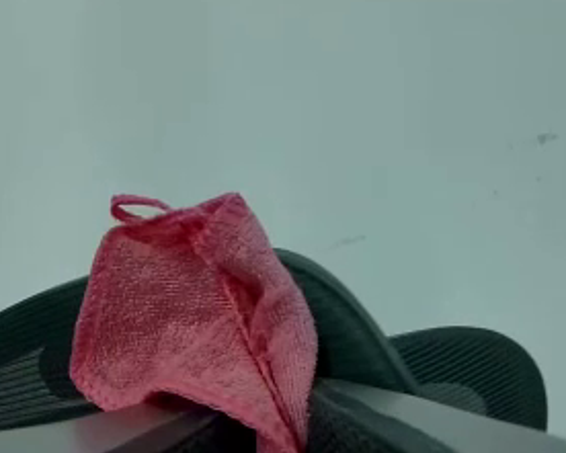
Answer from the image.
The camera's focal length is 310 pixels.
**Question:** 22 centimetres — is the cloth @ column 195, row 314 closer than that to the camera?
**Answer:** Yes

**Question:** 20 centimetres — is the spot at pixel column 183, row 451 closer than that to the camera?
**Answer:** Yes

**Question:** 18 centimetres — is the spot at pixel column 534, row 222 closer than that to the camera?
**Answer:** No

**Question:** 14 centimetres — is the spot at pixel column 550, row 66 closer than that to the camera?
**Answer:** No

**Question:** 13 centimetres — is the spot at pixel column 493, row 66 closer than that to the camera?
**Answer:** No

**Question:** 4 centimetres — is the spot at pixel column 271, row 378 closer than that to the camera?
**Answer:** No

